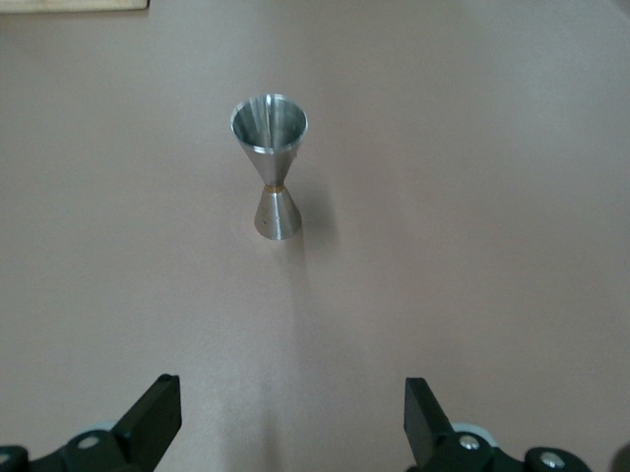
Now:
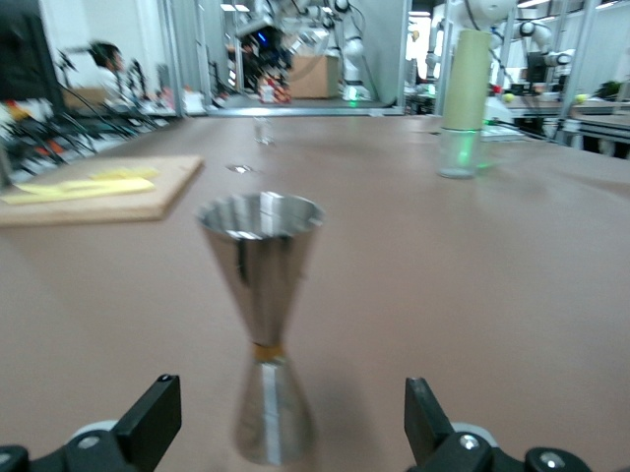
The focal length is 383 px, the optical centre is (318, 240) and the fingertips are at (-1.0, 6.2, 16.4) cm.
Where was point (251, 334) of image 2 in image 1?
[263, 180]
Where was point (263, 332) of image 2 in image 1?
[271, 179]
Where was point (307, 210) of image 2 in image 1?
[298, 116]
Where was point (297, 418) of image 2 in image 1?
[290, 214]
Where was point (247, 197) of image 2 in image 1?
[258, 96]
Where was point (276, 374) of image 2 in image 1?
[278, 197]
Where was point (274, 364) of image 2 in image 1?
[277, 192]
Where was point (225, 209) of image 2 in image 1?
[244, 117]
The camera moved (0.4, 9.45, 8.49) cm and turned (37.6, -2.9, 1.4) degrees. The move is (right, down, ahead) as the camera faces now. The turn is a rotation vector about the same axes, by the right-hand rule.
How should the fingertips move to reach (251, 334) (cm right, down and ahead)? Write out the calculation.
Same point in image 1: (263, 180)
Lens distortion: small
Without the rotation = (263, 180) rotated by (-37.6, 2.9, -1.4) degrees = (280, 451)
Parallax in y = 451 - 334 = 117 px
Pixels from centre = 451 - 240 = 211 px
Depth = (focal length × move down - pixels from centre × move ahead) / parallax = (383 × 9.45 - 211 × 8.49) / 117 = (3619.35 - 1791.39) / 117 = 1827.96 / 117 = 15.6 cm
Right of the camera = (x - centre x) × depth / focal length = (251 - 318) × 15.6 / 383 = -2.7 cm
Down from the camera = (y - centre y) × depth / focal length = (334 - 240) × 15.6 / 383 = 3.8 cm
Offset = (right, down, depth) - fingertips = (-2.7, 3.8, 15.6) - (-1.0, 6.2, 16.4) = (-1.7, -2.4, -0.8) cm
Would closing now pinch that exact spot? no
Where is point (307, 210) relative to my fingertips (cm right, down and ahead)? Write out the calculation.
Same point in image 1: (298, 116)
Lens distortion: small
Without the rotation = (298, 116) rotated by (-37.6, 2.9, -1.4) degrees = (318, 377)
Parallax in y = 377 - 210 = 167 px
Pixels from centre = 377 - 240 = 137 px
Depth = (focal length × move down - pixels from centre × move ahead) / parallax = (383 × 9.45 - 137 × 8.49) / 167 = (3619.35 - 1163.13) / 167 = 2456.22 / 167 = 14.7 cm
Right of the camera = (x - centre x) × depth / focal length = (307 - 318) × 14.7 / 383 = -0.4 cm
Down from the camera = (y - centre y) × depth / focal length = (210 - 240) × 14.7 / 383 = -1.2 cm
Offset = (right, down, depth) - fingertips = (-0.4, -1.2, 14.7) - (-1.0, 6.2, 16.4) = (0.6, -7.4, -1.7) cm
Would closing now pinch that exact spot? no
